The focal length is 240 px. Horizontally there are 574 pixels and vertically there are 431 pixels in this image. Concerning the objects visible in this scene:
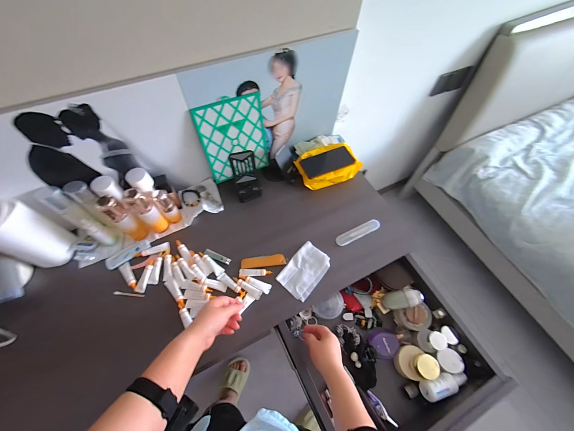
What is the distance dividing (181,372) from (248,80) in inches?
23.54

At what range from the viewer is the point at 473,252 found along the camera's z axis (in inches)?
55.09

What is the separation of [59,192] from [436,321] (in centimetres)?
97.4

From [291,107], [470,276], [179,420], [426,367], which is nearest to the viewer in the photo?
[179,420]

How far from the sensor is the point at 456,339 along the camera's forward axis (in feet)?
2.047

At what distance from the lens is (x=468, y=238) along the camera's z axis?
54.46 inches

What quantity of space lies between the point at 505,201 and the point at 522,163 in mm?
272

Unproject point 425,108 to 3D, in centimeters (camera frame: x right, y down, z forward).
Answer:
(70.3, -54.5, 124.3)

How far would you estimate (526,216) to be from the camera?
1.099 meters

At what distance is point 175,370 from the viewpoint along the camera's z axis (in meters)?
0.385

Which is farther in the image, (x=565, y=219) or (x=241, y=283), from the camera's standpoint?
(x=565, y=219)

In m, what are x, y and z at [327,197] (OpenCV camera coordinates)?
(0.127, -0.057, 0.761)

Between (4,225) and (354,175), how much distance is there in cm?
84.9

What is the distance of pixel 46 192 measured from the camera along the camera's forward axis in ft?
1.759

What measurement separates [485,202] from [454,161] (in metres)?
0.245

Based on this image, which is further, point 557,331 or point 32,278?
point 557,331

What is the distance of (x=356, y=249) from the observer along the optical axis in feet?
2.194

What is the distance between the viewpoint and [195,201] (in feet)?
2.401

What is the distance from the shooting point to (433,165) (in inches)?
53.60

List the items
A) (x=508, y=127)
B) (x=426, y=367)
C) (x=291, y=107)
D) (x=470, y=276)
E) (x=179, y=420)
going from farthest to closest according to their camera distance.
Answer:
1. (x=470, y=276)
2. (x=508, y=127)
3. (x=291, y=107)
4. (x=426, y=367)
5. (x=179, y=420)

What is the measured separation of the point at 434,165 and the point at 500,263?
1.989 ft

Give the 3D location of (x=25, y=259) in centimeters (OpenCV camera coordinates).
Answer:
(-60.4, 10.2, 56.5)

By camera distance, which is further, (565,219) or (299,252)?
(565,219)
